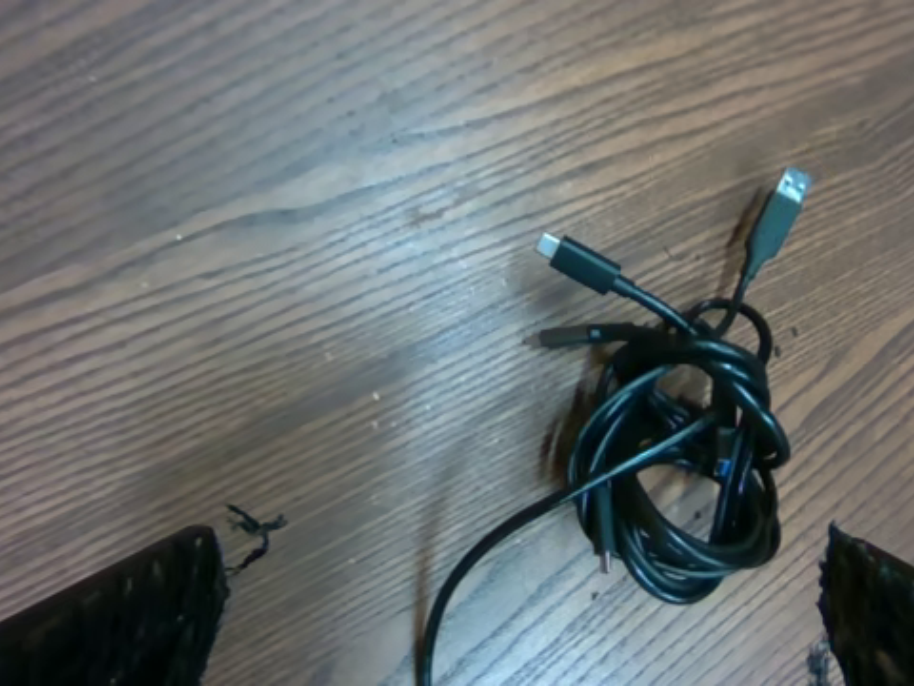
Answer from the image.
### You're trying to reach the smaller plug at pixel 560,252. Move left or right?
right

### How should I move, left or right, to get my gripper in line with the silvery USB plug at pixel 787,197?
right

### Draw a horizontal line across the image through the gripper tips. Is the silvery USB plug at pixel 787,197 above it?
yes

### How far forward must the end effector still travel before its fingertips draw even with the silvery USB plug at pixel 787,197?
181 millimeters

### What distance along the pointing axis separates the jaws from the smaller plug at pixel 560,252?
130 millimeters

